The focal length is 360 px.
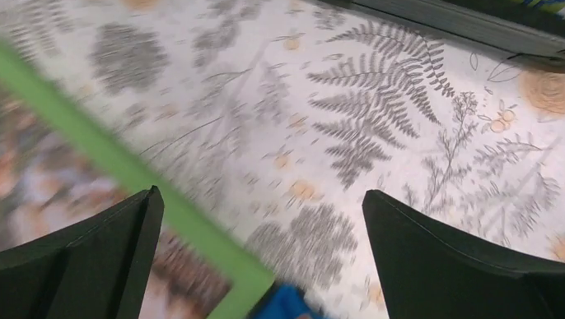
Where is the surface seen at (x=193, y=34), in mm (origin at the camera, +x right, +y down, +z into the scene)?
(-68, -95, 264)

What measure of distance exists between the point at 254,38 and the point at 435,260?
216mm

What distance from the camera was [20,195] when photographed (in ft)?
0.898

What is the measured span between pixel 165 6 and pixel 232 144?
4.65 inches

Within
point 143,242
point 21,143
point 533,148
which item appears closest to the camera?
point 143,242

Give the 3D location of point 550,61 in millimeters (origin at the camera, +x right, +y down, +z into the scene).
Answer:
(171, -63, 230)

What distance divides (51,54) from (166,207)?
15.6 centimetres

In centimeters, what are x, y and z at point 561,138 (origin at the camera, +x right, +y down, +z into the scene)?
(19.5, -1.5, 25.4)

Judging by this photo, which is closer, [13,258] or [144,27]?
[13,258]

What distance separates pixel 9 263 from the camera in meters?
0.068

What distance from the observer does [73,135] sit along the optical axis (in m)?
0.265

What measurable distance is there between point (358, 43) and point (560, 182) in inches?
6.80

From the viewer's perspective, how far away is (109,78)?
0.269m

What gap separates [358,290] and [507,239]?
4.43 inches

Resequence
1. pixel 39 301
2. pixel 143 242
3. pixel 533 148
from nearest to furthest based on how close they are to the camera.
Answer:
1. pixel 39 301
2. pixel 143 242
3. pixel 533 148

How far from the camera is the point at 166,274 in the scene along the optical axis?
0.871 ft

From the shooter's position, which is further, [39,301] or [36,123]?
[36,123]

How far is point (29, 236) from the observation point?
0.892 feet

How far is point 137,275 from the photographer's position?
4.72 inches

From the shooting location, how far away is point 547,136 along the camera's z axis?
0.254 metres

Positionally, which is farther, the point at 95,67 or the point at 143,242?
the point at 95,67

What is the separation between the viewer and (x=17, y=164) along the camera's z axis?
0.912 feet

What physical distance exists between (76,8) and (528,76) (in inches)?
13.45
